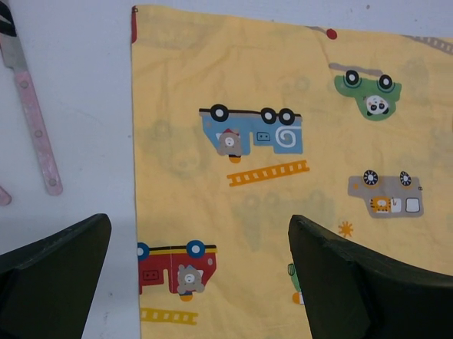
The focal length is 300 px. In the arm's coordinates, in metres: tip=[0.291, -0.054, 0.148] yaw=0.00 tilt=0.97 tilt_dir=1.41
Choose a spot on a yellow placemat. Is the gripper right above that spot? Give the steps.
Yellow placemat: at (267, 122)
Where the gripper would land: (170, 214)
Gap right in the picture ≈ 0.103 m
Gap up in the picture ≈ 0.097 m
Picture right, in the arm's axes = (cos(yaw), sin(yaw)) = (cos(0.00), sin(0.00)) = (1.000, 0.000)
Picture up, in the arm's axes = (-sin(yaw), cos(yaw)) = (0.000, 1.000)
Move = gap right × picture right + gap up × picture up = 0.103 × (1.000, 0.000) + 0.097 × (0.000, 1.000) = (0.103, 0.097) m
New position = tip + move = (0.291, -0.054) + (0.103, 0.097) = (0.394, 0.043) m
Distance to move = √(0.103² + 0.097²) = 0.141 m
Lined up (within 0.02 m)? 0.141 ≥ 0.02, so no
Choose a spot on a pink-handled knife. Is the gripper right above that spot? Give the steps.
Pink-handled knife: at (11, 50)
Where the gripper would land: (170, 214)
Gap right in the picture ≈ -0.144 m
Gap up in the picture ≈ 0.150 m
Picture right, in the arm's axes = (cos(yaw), sin(yaw)) = (cos(0.00), sin(0.00)) = (1.000, 0.000)
Picture up, in the arm's axes = (-sin(yaw), cos(yaw)) = (0.000, 1.000)
Move = gap right × picture right + gap up × picture up = -0.144 × (1.000, 0.000) + 0.150 × (0.000, 1.000) = (-0.144, 0.150) m
New position = tip + move = (0.291, -0.054) + (-0.144, 0.150) = (0.147, 0.096) m
Distance to move = √((-0.144)² + 0.150²) = 0.208 m
Lined up (within 0.02 m)? 0.208 ≥ 0.02, so no
